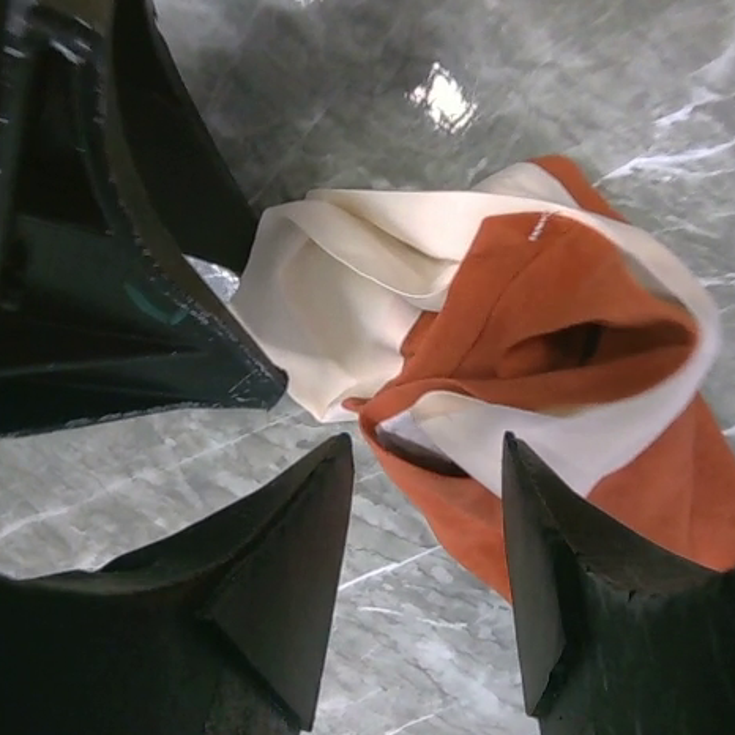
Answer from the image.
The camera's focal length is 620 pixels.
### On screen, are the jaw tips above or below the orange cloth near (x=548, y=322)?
Below

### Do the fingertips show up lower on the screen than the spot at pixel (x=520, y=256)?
Yes

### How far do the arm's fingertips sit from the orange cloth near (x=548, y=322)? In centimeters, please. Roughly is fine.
About 5 cm

